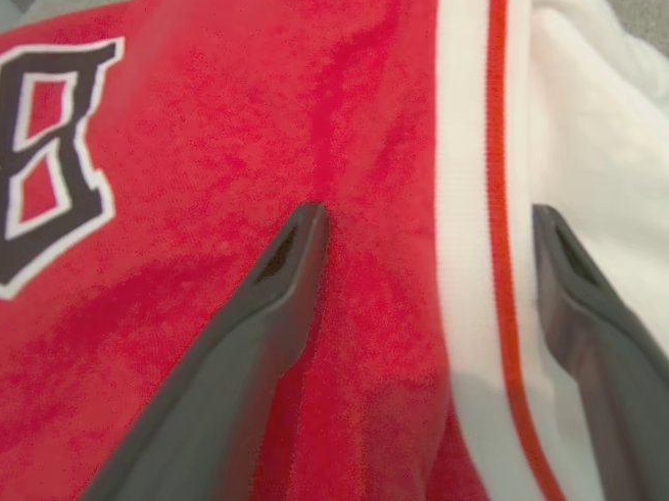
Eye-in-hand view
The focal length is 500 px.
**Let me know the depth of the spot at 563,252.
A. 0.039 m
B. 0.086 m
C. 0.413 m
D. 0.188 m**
B

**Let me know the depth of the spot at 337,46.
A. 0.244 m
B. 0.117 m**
B

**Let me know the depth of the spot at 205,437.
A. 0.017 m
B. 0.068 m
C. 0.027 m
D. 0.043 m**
B

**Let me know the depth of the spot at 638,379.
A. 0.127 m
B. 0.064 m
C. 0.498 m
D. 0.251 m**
B

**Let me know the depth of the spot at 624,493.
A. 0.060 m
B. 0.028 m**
A

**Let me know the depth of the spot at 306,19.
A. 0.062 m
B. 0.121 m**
B

